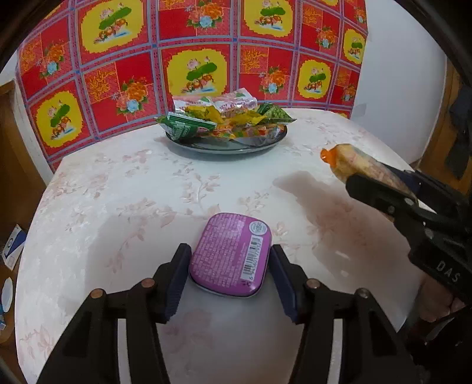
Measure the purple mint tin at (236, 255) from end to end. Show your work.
True span ≈ 4.5 cm
Endpoints: (197, 246), (267, 262)
Apparent span = √((267 − 197)² + (262 − 246)²) = 72 px
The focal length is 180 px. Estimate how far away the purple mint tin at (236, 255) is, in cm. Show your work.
Depth = focal length × true span ÷ apparent span = 180 × 4.5 ÷ 72 = 11.2 cm
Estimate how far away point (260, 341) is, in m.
0.08
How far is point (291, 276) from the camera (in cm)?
8.1
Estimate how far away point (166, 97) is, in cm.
28.3
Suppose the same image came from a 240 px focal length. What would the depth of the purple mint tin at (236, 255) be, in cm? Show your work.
Depth = focal length × true span ÷ apparent span = 240 × 4.5 ÷ 72 = 15.0 cm
